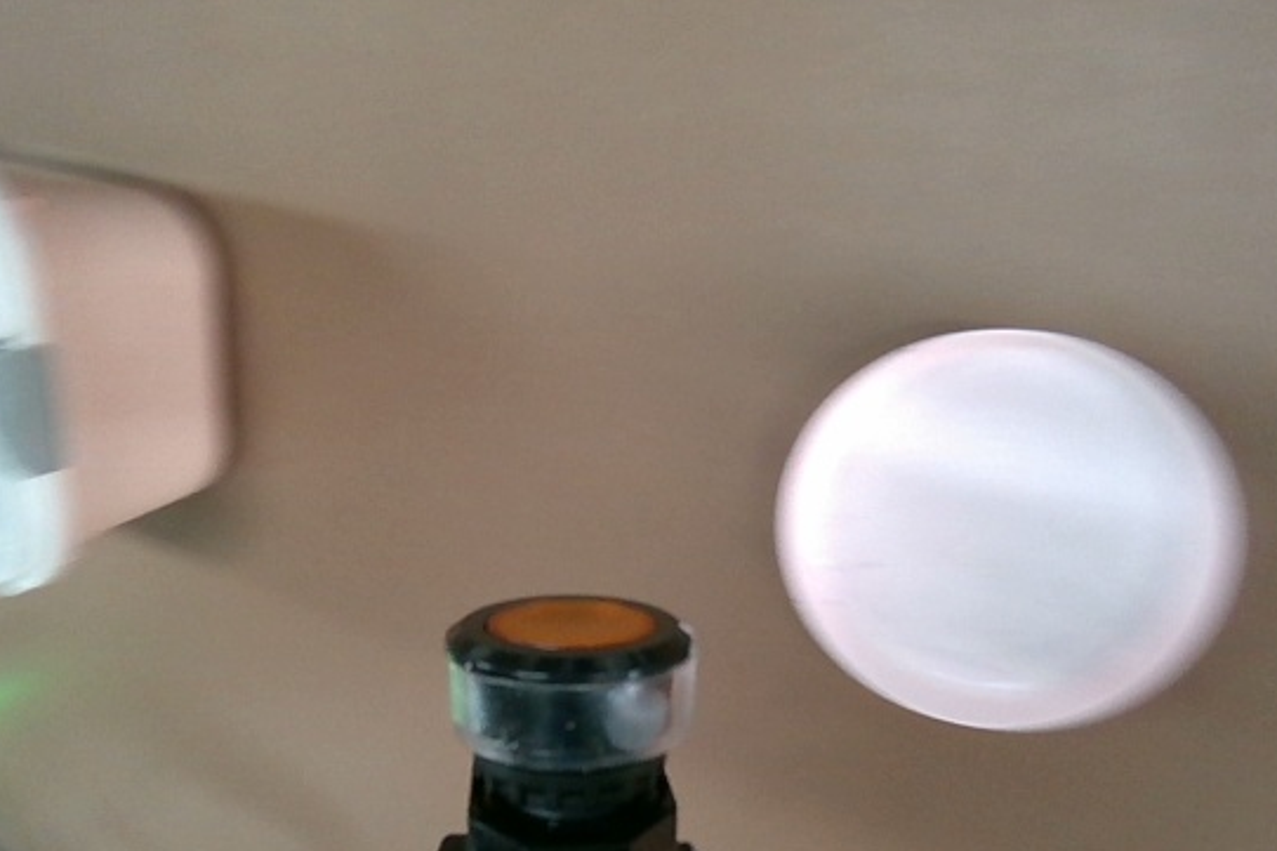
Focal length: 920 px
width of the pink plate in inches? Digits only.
7.6
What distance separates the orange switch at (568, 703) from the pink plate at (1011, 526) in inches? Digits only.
13.1
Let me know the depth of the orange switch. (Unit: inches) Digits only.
4.9
